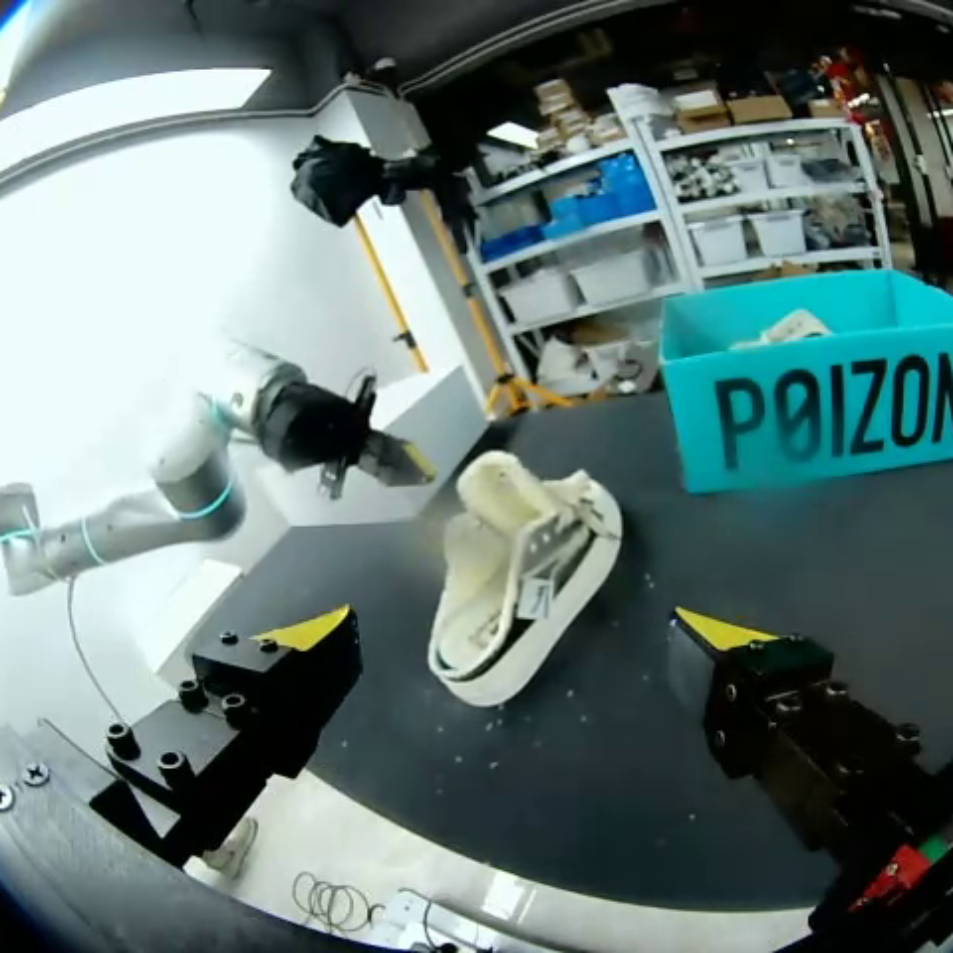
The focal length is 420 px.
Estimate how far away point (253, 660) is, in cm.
6.8
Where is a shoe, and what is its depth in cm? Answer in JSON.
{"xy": [525, 554], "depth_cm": 33.3}
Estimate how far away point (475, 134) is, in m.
2.17
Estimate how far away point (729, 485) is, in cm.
41.2
